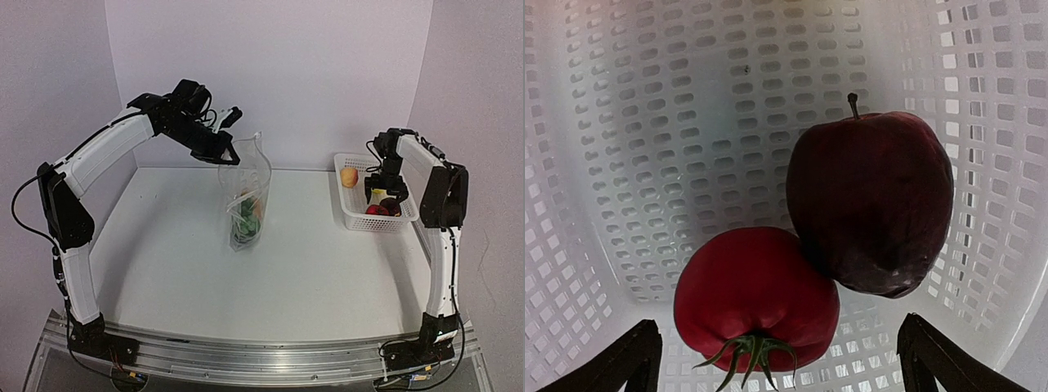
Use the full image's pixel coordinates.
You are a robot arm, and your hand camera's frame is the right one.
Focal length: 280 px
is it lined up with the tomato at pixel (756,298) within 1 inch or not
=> yes
